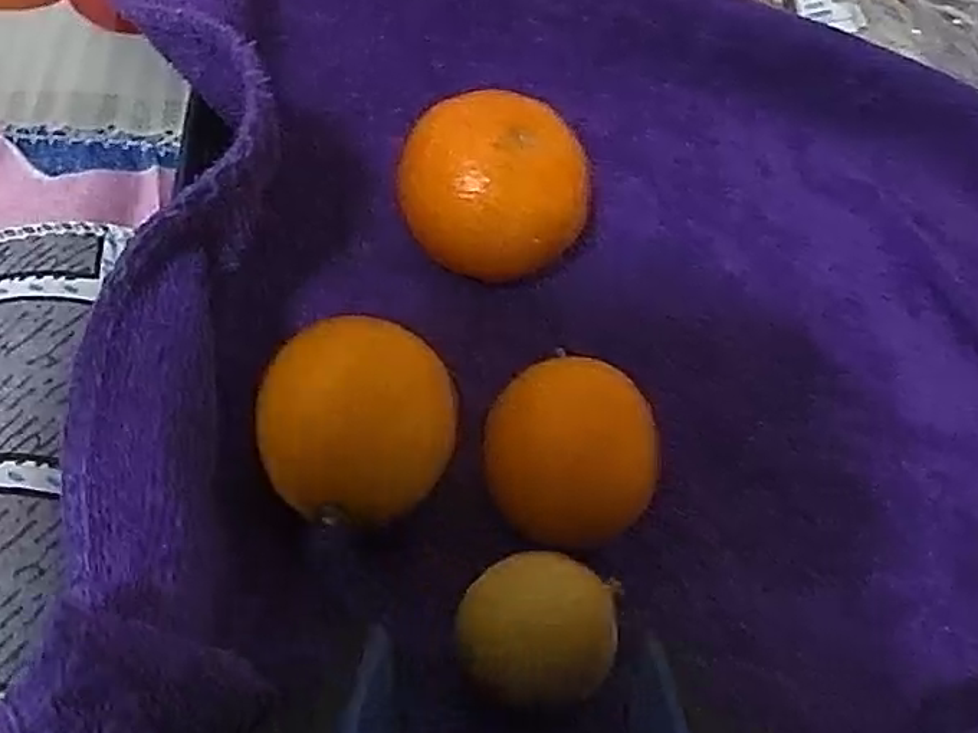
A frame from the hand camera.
Width of the orange at pixel 494,177 please. Give it in m. Round it. Just the number. -> 0.04
What's the depth to the small round brownish-green fruit at pixel 532,618? Give it in m. Round it. Just the number. -> 0.13
Which is at a greater distance from the camera, the orange at pixel 494,177 or the purple terry towel at pixel 813,210? -> purple terry towel
